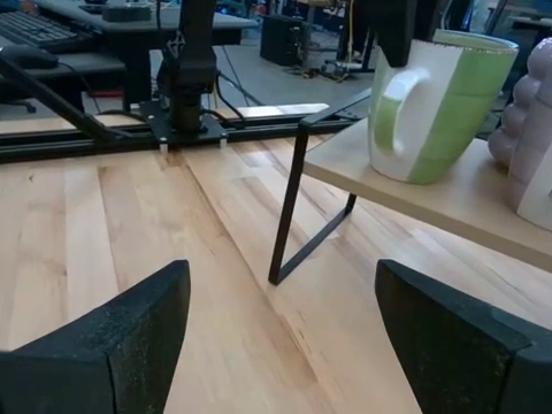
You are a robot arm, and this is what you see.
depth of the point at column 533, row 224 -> 27.7 centimetres
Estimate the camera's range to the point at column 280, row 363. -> 31.8 centimetres
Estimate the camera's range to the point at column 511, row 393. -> 6.1 centimetres
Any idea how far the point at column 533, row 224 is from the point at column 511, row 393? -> 26.1 centimetres
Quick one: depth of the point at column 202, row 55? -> 56.7 centimetres
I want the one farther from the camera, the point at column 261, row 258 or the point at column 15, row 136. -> the point at column 15, row 136
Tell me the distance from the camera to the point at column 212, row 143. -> 67.0 centimetres
